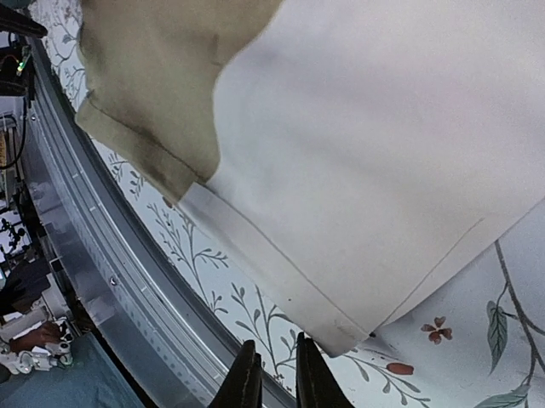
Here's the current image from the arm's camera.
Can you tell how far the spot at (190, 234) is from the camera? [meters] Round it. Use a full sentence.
The depth of the spot at (190, 234) is 0.14 m.
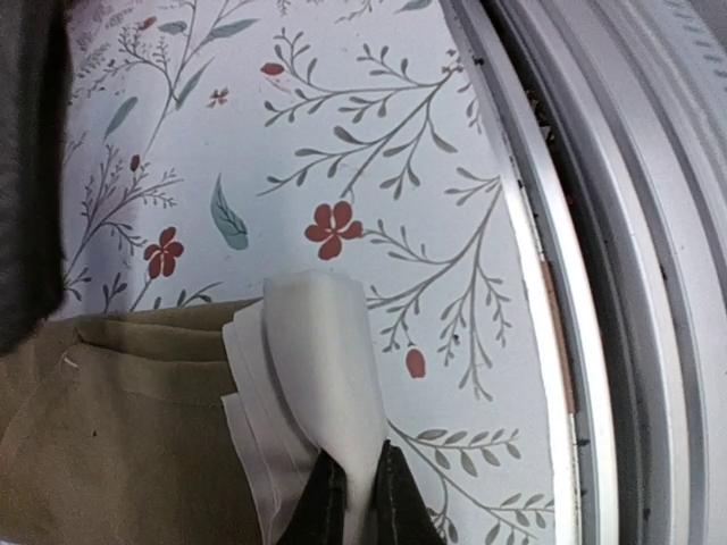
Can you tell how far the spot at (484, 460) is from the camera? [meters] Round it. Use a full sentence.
The depth of the spot at (484, 460) is 0.10 m.
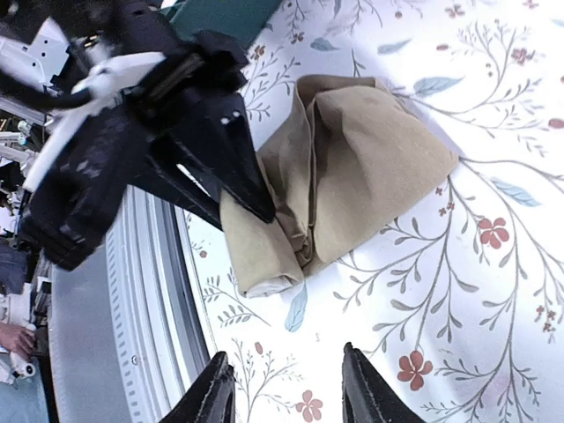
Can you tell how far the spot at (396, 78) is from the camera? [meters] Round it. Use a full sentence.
The depth of the spot at (396, 78) is 0.16 m.
